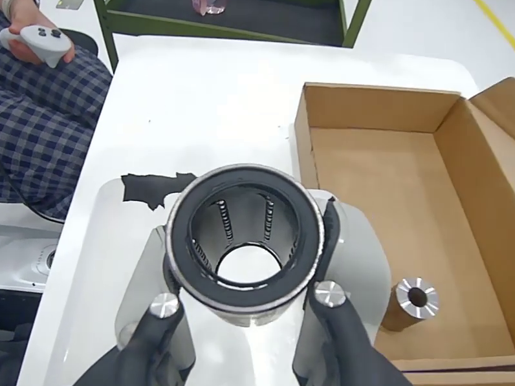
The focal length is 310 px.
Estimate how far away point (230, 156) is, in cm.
39.1
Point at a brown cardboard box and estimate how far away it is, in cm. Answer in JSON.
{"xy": [479, 202], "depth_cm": 34.6}
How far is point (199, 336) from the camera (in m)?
0.285
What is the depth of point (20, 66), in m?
0.485
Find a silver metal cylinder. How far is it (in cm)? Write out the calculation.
Location: (413, 299)
Edge pixels: (406, 327), (422, 278)
Apparent size = √((422 − 406)² + (327 − 278)²) = 52 px
Real size ≈ 4.5 cm
Depth = focal length × real size / apparent size = 310 × 4.5 / 52 = 26.8 cm
